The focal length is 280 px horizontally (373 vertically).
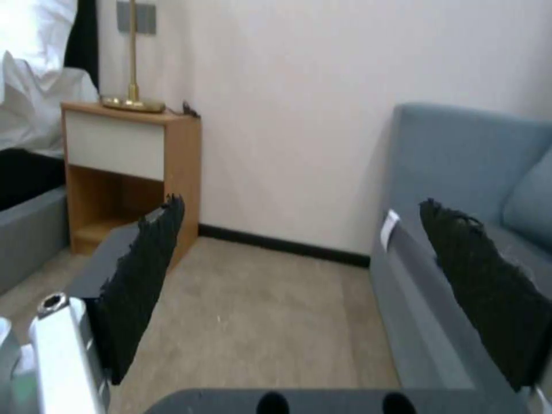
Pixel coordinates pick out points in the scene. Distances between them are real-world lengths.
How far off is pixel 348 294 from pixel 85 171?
1.101 meters

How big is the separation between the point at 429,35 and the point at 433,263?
2.673 ft

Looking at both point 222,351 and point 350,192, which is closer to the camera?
point 222,351

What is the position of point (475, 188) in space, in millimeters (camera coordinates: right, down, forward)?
(716, -52, 1003)

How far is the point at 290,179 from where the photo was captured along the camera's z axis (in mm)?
1275

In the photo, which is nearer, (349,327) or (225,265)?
(349,327)

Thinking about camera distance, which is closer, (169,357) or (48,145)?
(169,357)

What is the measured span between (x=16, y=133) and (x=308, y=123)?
39.19 inches

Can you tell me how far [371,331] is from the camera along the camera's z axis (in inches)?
37.25

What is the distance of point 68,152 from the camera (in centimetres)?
100.6

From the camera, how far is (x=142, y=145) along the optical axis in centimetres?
97.0

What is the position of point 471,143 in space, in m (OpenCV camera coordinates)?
(0.698, -0.172, 0.998)

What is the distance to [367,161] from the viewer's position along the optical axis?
1.218 m

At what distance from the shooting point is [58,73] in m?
1.030

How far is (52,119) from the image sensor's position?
3.304 ft

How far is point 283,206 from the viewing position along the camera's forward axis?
1300mm

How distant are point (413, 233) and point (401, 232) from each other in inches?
2.12

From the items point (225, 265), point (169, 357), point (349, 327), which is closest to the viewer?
point (169, 357)

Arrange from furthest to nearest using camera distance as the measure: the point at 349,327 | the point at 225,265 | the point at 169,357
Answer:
1. the point at 225,265
2. the point at 349,327
3. the point at 169,357

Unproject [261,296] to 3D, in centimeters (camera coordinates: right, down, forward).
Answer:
(-5.6, 24.5, 102.2)

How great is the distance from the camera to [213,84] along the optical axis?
48.96 inches

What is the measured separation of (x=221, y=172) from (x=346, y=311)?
0.715 metres

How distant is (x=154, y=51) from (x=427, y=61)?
116.2 centimetres
